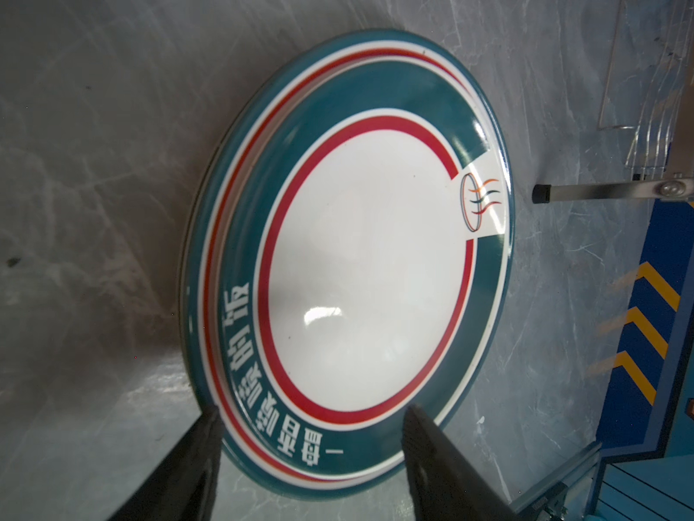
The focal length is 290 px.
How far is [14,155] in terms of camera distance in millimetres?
74

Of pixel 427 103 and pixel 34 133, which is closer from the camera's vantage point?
pixel 34 133

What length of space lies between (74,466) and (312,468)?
3.48 inches

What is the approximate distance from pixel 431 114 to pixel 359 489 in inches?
6.74

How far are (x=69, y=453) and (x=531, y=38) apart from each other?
356 millimetres

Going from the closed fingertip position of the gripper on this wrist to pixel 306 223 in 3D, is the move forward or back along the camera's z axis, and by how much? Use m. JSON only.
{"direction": "forward", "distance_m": 0.022}

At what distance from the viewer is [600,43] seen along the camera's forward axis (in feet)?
1.041

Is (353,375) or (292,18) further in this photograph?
(353,375)

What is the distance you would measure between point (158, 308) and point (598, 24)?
0.440m

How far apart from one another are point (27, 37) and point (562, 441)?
64.9cm

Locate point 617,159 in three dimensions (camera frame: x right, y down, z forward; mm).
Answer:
(342, -121, 411)

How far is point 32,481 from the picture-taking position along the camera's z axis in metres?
0.088

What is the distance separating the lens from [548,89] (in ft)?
0.879

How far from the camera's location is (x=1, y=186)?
73 mm

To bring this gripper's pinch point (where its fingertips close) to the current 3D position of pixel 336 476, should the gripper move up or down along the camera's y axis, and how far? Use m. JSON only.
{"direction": "down", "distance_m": 0.042}

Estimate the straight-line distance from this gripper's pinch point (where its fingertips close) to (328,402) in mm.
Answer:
42

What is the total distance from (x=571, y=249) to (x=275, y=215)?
0.384m

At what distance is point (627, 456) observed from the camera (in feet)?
2.041

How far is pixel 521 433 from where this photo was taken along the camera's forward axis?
36.3 centimetres

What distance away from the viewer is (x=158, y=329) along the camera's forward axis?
0.345ft

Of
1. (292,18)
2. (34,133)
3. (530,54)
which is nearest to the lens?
(34,133)

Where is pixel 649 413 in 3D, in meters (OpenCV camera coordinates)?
(0.550, 0.261, 0.604)

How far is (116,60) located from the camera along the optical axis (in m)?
0.085

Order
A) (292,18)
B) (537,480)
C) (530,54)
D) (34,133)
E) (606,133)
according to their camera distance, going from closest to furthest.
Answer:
(34,133), (292,18), (530,54), (606,133), (537,480)

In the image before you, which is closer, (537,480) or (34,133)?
(34,133)

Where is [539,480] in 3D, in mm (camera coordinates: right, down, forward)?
(261, 284, 437)

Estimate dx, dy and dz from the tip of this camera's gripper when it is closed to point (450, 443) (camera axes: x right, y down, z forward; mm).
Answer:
(37, -4, -15)
